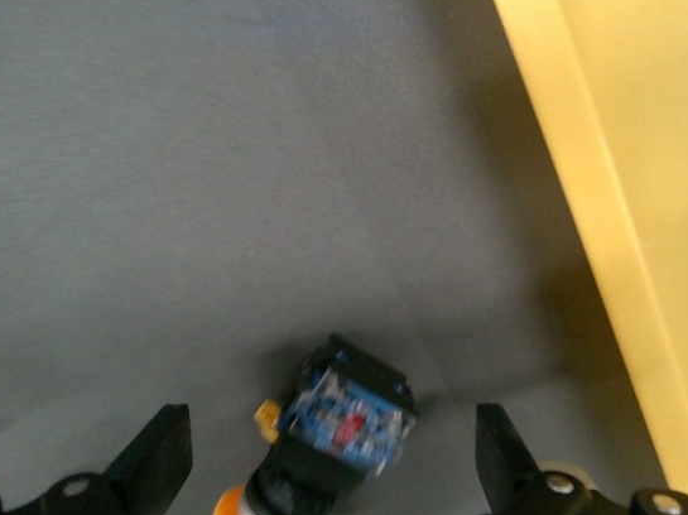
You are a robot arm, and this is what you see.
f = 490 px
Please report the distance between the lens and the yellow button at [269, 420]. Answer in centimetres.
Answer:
17.1
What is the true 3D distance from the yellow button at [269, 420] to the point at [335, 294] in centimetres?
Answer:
4.9
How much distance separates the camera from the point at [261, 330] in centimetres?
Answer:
17.5
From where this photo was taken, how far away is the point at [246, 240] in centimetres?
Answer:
16.7
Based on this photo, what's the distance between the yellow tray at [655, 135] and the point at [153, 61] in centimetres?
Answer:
16.4
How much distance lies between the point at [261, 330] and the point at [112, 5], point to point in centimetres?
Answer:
11.4
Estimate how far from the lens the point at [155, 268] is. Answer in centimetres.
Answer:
16.9
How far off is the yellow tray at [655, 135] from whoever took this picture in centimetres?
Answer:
15.7
